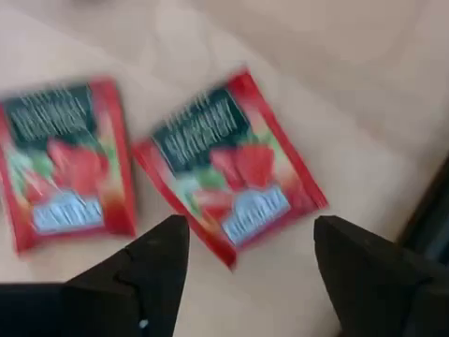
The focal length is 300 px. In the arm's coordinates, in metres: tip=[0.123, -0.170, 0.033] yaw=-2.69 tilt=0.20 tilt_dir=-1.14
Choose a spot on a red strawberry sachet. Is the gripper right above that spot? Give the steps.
Red strawberry sachet: at (219, 159)
Spot straight below the gripper: (243, 197)
Error right in the image ≈ -0.012 m
Error up in the image ≈ 0.018 m
Image right, in the arm's axes = (cos(yaw), sin(yaw)) = (cos(-2.69), sin(-2.69)) = (-0.900, -0.436)
Image up, in the arm's axes = (-sin(yaw), cos(yaw)) = (0.436, -0.900)
Move = error right × image right + error up × image up = -0.012 × (-0.900, -0.436) + 0.018 × (0.436, -0.900) = (0.019, -0.011) m
Target = tip + move = (0.123, -0.170) + (0.019, -0.011) = (0.142, -0.181) m
Distance to move = √(0.019² + (-0.011)²) = 0.022 m
Lined up (within 0.02 m)? 0.022 ≥ 0.02, so no
